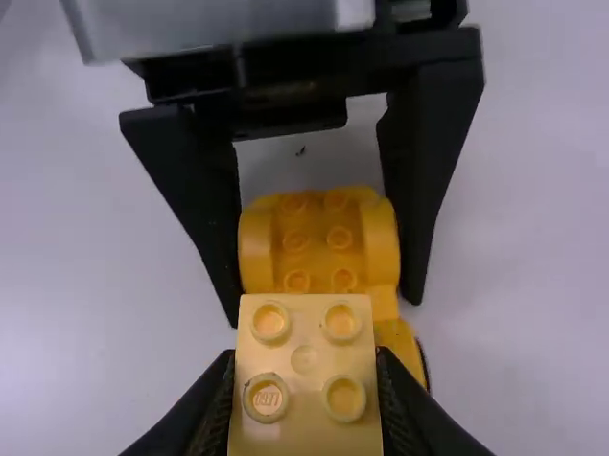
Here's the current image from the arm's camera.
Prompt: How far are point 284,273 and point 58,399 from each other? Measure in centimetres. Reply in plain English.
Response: In the real scene, point 284,273 and point 58,399 are separated by 10.9 cm, point to point.

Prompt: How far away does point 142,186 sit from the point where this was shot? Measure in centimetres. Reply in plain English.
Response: Point 142,186 appears at a camera distance of 19.1 cm.

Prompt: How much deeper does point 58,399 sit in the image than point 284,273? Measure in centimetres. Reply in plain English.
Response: How much farther point 58,399 is than point 284,273 from the camera: 2.9 cm.

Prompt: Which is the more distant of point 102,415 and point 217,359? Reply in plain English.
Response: Looking at point 102,415 and point 217,359, the one further back is point 102,415.

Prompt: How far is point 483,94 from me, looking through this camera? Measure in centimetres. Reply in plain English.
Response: The estimated depth of point 483,94 from the camera is 18.9 cm.

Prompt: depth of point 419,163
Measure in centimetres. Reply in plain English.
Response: The camera depth at point 419,163 is 11.1 cm.

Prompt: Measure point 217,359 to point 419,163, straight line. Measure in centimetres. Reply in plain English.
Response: The actual distance between point 217,359 and point 419,163 is close to 7.7 cm.

